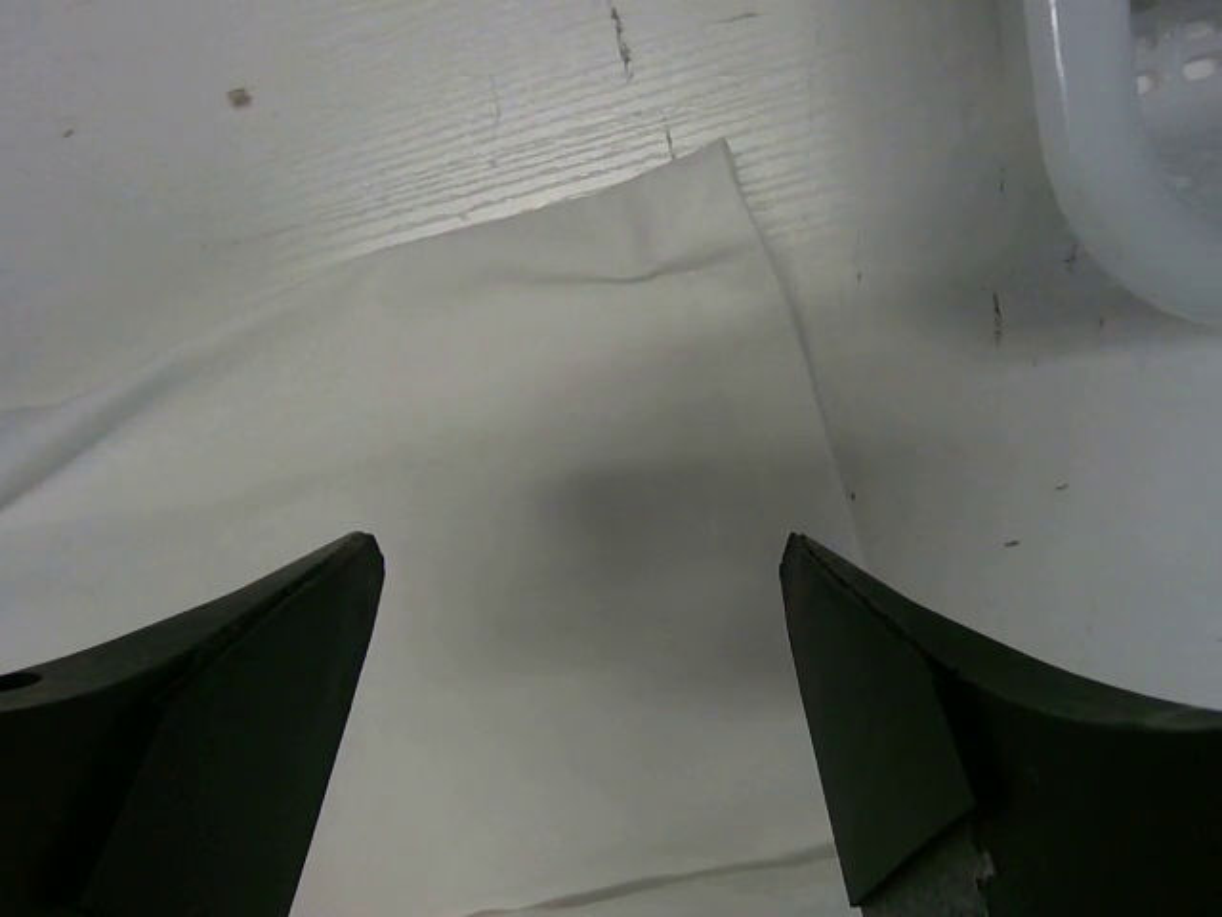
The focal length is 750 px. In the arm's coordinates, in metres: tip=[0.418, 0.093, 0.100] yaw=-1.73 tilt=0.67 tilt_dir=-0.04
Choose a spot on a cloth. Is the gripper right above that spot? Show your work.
Cloth: pixel (558, 400)
Spot straight below the gripper: (618, 463)
Gap right in the picture: about -0.018 m
Gap up in the picture: about 0.019 m
Picture right, in the arm's axes = (cos(yaw), sin(yaw)) = (cos(-1.73), sin(-1.73)) = (-0.159, -0.987)
Picture up, in the arm's axes = (-sin(yaw), cos(yaw)) = (0.987, -0.159)
Move = gap right * picture right + gap up * picture up = -0.018 * (-0.159, -0.987) + 0.019 * (0.987, -0.159) = (0.022, 0.015) m
New position = tip + move = (0.418, 0.093) + (0.022, 0.015) = (0.440, 0.108) m
Distance to move = sqrt(0.022^2 + 0.015^2) = 0.027 m
Lined up (within 0.02 m)? 0.027 >= 0.02, so no
